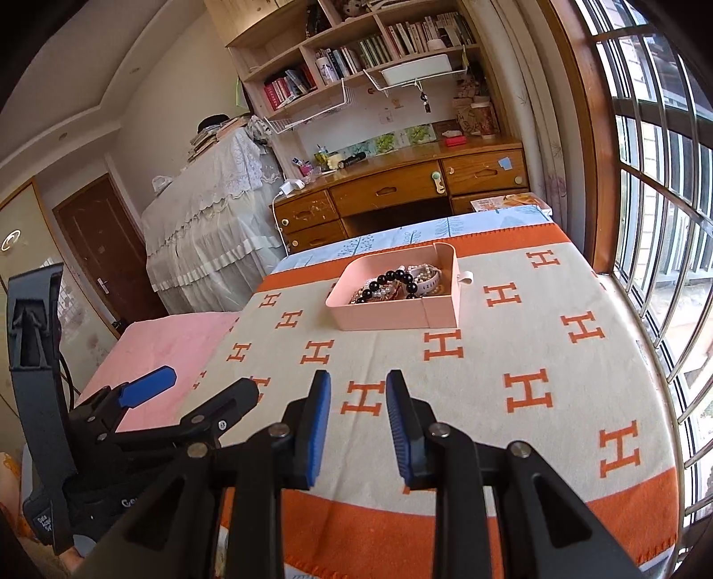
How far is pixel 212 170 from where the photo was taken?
4.253 feet

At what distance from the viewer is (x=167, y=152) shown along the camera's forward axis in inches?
65.52

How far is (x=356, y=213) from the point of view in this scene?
1.165 m

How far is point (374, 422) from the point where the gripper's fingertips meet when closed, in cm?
15.3

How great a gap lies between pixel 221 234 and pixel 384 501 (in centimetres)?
149.7

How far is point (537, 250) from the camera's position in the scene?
0.361 metres

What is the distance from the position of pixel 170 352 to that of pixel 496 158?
1.447 metres

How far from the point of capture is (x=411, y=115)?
1.206 meters

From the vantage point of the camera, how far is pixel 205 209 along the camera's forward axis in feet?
4.510

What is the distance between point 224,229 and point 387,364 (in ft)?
4.401

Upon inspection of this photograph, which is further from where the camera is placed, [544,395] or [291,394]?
[291,394]

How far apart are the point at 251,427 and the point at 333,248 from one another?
0.464m

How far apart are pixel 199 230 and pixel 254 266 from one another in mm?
461

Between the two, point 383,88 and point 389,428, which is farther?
point 383,88

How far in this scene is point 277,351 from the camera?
1.353 feet

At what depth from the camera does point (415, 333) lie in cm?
33.5

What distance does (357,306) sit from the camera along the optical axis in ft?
1.137

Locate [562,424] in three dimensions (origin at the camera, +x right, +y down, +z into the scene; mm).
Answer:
(180, 103, 173)

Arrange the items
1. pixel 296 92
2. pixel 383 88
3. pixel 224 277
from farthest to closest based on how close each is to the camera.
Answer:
1. pixel 224 277
2. pixel 296 92
3. pixel 383 88

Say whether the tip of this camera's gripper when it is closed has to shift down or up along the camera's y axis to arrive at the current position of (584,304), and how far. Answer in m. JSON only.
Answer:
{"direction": "up", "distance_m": 0.040}

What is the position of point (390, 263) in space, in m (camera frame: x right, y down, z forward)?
(0.053, -0.071, 0.435)

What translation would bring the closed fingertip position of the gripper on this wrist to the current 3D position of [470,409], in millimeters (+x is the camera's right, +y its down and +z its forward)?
(105, 60, 100)

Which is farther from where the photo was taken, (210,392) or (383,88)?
(383,88)

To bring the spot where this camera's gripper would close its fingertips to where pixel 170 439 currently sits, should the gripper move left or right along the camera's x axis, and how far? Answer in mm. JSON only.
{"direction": "left", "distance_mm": 82}

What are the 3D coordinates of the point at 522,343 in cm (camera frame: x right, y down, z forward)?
(18.0, 3.9, 25.9)

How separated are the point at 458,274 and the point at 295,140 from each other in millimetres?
1522

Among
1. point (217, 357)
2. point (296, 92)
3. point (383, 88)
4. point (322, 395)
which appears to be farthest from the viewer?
point (296, 92)
